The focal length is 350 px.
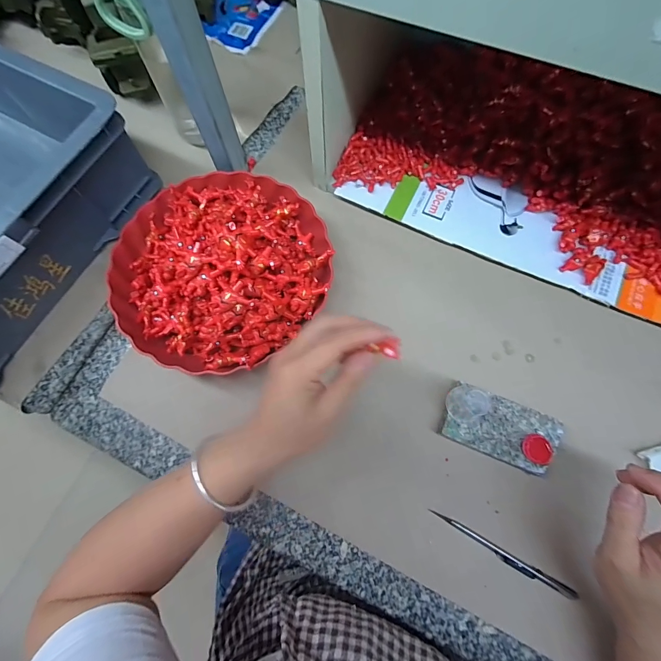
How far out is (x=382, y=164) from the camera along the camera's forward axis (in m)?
0.454

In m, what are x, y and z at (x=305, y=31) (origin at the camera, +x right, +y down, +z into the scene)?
(-0.021, -0.252, 0.295)

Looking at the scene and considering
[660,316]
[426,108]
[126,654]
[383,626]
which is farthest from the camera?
[426,108]

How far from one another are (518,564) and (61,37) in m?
0.920

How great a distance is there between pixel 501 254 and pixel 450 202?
0.301ft

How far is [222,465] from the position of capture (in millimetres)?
281

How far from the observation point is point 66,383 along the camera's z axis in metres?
0.406

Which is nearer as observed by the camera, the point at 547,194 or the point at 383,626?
the point at 383,626

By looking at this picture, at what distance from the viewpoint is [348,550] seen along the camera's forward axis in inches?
13.62

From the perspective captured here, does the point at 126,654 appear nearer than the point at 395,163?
Yes

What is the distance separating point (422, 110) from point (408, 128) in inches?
1.17

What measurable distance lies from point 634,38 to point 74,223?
51.3 centimetres

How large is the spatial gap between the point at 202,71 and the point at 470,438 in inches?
17.59

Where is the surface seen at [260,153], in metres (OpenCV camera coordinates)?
(-0.100, -0.253, 0.502)

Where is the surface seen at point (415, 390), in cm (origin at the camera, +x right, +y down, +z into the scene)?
(9.7, 6.8, 40.0)

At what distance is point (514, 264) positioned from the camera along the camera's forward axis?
0.427 metres

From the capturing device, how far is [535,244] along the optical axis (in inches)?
16.92

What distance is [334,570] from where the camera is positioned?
0.340m

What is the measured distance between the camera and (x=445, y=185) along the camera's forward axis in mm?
455

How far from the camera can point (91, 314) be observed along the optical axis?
0.432 metres

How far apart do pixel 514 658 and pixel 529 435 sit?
0.647 ft

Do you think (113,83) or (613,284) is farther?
(113,83)

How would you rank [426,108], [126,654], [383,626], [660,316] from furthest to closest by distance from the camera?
[426,108] → [660,316] → [383,626] → [126,654]
